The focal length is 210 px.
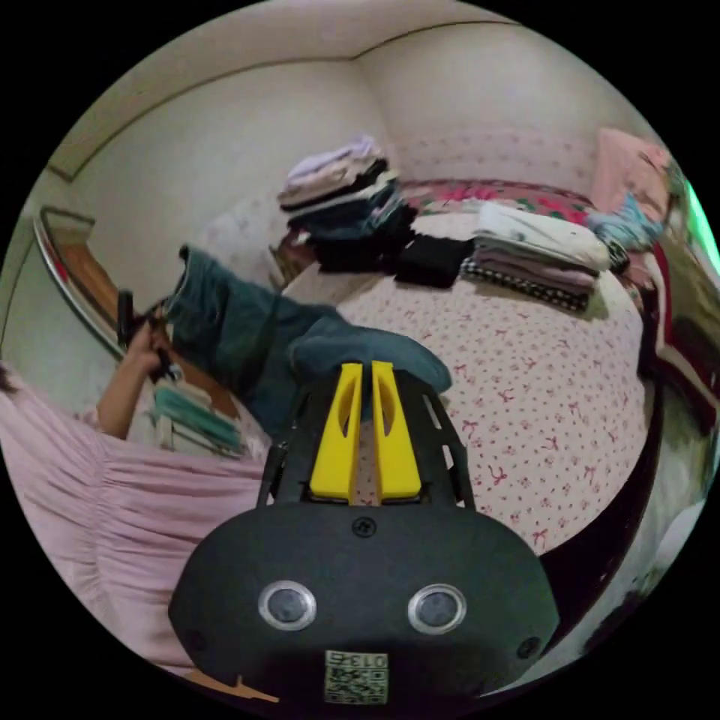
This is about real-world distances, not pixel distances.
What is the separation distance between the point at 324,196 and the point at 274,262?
1.66 m

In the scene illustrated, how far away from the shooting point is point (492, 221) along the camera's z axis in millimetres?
423

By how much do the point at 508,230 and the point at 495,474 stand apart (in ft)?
1.85

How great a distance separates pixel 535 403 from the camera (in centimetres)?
31.2

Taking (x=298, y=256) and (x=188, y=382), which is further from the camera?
(x=298, y=256)

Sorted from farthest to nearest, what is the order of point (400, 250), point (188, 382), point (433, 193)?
point (433, 193)
point (188, 382)
point (400, 250)

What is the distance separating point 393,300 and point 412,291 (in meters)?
0.07

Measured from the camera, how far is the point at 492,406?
346 millimetres

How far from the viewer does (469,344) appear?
1.444 ft

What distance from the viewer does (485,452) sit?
0.30 meters

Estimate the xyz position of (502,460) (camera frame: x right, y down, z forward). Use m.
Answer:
(0.236, 0.161, 0.286)

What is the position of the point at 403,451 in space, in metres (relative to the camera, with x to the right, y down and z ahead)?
(0.015, 0.031, 0.071)

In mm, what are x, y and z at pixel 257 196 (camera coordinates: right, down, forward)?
(-982, -1577, 1464)

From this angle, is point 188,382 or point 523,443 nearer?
point 523,443

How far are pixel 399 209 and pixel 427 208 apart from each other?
0.91 meters

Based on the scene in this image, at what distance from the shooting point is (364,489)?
13.39 inches

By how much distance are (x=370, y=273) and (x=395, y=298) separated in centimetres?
21.4

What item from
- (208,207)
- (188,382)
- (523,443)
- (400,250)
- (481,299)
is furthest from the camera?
(208,207)

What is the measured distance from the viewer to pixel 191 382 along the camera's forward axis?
1.02 metres

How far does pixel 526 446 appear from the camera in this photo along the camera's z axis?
0.917 ft

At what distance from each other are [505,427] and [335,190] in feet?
2.56

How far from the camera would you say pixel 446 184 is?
66.38 inches

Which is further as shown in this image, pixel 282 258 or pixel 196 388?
pixel 282 258
